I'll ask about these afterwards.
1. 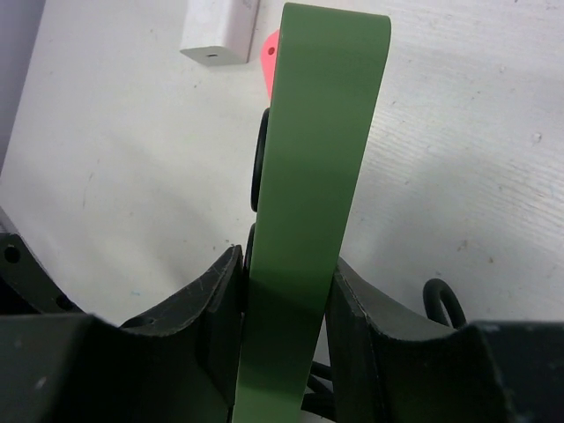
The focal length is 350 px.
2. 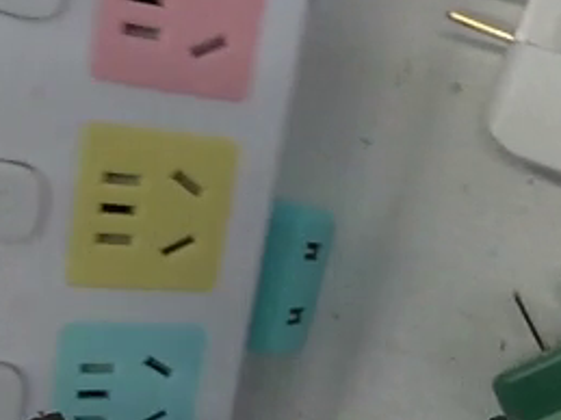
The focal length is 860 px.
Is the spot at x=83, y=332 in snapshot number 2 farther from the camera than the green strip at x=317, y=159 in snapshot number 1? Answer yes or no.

yes

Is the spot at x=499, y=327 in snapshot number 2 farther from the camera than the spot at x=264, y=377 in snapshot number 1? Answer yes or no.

yes

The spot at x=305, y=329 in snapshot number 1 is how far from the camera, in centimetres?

12.1cm

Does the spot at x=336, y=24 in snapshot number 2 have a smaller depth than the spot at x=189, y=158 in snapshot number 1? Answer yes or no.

yes

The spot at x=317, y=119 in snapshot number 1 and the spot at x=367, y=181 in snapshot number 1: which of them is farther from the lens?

the spot at x=367, y=181 in snapshot number 1

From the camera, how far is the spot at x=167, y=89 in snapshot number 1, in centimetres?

33.1cm

